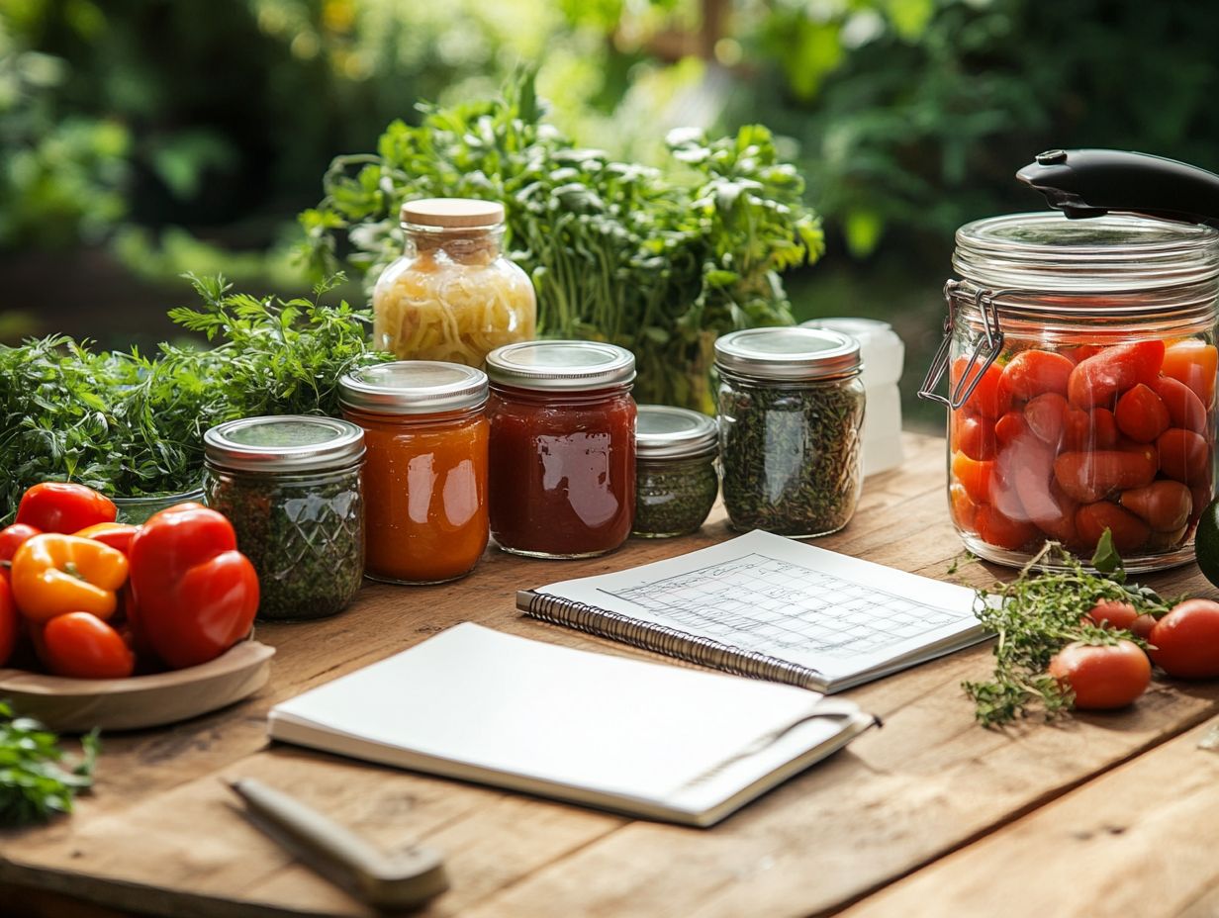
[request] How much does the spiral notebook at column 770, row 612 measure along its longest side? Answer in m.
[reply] About 0.235 metres, I think.
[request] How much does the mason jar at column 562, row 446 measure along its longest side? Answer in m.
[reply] About 0.116 metres, I think.
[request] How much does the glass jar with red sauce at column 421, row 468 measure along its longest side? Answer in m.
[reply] About 0.114 metres, I think.
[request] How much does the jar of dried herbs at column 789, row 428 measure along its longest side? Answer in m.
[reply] About 0.115 metres, I think.
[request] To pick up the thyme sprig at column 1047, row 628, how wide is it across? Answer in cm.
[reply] Probably around 7.7 centimetres.
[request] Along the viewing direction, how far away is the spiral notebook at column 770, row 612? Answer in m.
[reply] Close to 1.094 metres.
